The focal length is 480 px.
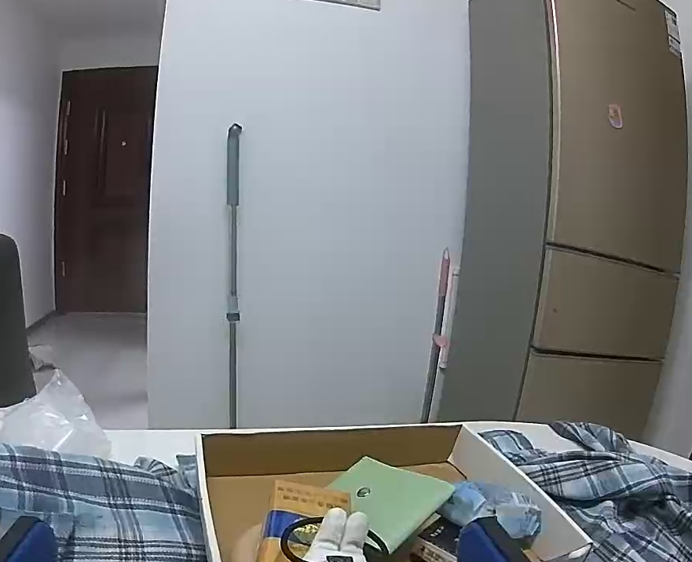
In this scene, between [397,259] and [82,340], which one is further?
[82,340]

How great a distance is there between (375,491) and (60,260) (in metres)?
4.07

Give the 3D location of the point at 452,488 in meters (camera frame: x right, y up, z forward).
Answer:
(0.074, -0.132, 0.292)

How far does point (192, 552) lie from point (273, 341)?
118.2 cm

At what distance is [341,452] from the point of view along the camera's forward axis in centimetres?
38.0

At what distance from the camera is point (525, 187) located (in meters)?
1.16

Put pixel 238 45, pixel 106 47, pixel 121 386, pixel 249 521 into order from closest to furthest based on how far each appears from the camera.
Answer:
pixel 249 521
pixel 238 45
pixel 121 386
pixel 106 47

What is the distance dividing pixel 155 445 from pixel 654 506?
1.583 feet

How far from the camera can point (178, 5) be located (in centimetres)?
123.0

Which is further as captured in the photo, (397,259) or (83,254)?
(83,254)

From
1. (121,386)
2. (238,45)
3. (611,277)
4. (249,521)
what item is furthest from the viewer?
(121,386)

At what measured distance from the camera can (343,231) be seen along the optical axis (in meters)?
1.44

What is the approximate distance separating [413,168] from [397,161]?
56 mm

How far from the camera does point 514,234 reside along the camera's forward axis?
1.22 m

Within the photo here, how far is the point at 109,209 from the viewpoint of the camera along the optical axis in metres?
3.61

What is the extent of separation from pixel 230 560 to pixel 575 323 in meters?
1.06

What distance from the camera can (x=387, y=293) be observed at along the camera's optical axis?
149.7 cm

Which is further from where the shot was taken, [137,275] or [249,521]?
[137,275]

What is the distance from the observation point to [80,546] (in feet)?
0.70

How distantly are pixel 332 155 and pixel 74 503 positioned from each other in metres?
1.28

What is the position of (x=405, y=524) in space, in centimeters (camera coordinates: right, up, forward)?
(4.2, -14.8, 27.1)

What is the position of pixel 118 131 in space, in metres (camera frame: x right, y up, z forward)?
(-1.784, 1.317, 3.553)

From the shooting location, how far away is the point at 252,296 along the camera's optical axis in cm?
139.5
